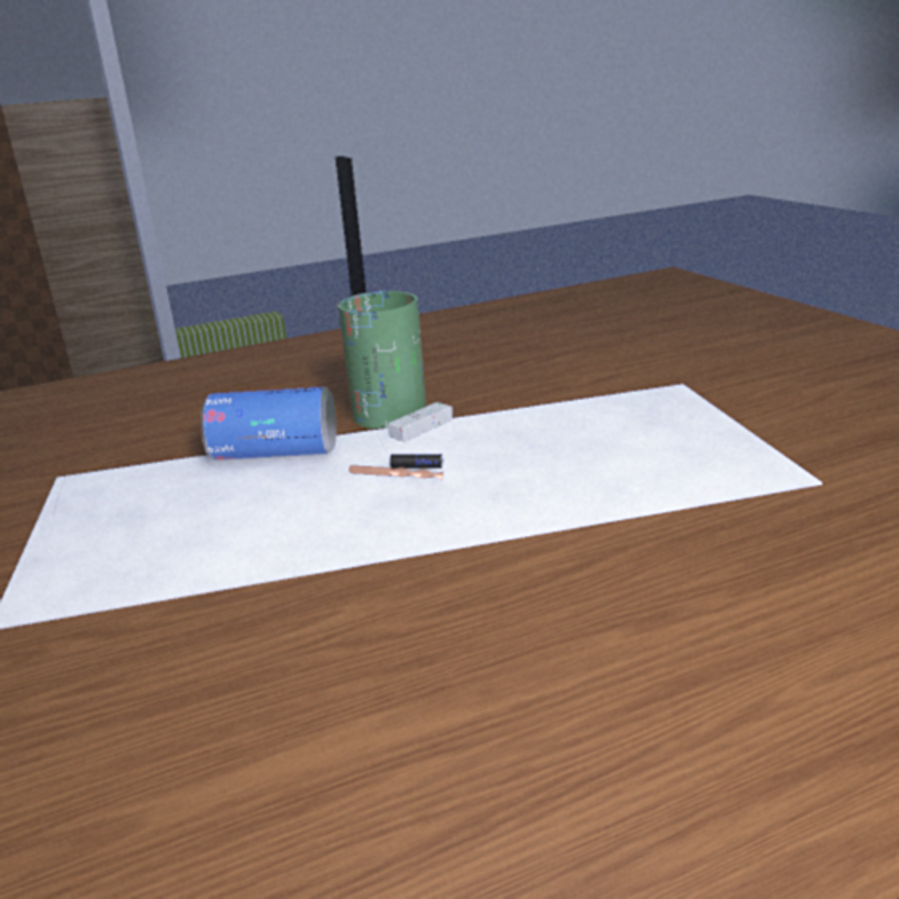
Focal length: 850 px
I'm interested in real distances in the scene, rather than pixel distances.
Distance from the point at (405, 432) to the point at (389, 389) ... 5.3 cm
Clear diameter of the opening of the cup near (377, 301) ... 7.7 cm
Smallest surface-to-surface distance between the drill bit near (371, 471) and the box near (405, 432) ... 6.8 cm
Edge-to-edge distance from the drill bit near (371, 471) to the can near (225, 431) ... 3.6 cm
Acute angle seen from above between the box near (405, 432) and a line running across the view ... 46°
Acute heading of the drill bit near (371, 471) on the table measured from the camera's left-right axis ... 16°
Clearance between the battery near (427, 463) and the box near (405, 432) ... 5.0 cm
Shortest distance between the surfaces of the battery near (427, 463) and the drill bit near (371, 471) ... 0.5 cm
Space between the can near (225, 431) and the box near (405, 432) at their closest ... 5.3 cm
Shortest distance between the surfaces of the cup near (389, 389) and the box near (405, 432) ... 0.7 cm
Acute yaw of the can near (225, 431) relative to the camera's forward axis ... 88°
